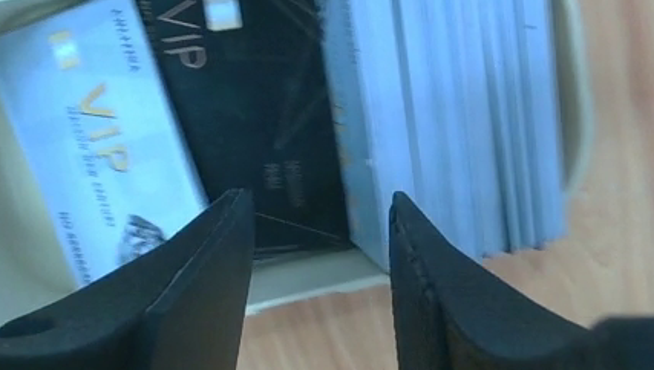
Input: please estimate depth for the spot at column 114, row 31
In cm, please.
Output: It's 18.5 cm away.
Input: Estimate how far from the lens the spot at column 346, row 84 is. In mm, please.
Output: 179 mm, roughly.
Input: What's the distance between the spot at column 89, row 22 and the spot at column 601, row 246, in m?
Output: Around 0.196 m, point to point.
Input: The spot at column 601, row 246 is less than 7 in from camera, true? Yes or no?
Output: no
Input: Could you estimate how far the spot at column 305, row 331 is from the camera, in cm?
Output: The depth is 24.6 cm.
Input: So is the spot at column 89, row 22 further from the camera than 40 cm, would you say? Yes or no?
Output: no
